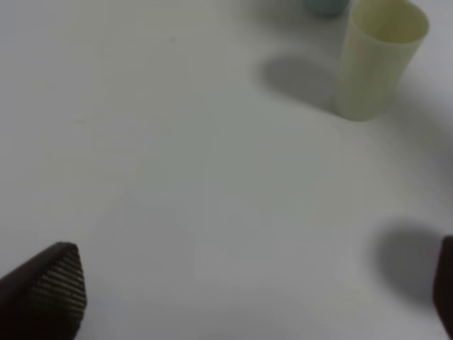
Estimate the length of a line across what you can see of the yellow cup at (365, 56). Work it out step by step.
Actual span ≈ 5.3 cm
Endpoints: (341, 52), (407, 65)
Span in pixels = √((407 - 341)² + (65 - 52)²) = 67 px
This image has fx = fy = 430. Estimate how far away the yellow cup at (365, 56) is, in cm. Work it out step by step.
Depth = focal length · actual span / span in pixels = 430 · 5.3 / 67 = 34.0 cm
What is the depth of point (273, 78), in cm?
43.9
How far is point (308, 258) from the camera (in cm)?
30.9
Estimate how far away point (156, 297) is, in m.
0.287
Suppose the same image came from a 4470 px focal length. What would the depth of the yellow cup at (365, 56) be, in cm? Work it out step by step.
Depth = focal length · actual span / span in pixels = 4470 · 5.3 / 67 = 353.6 cm
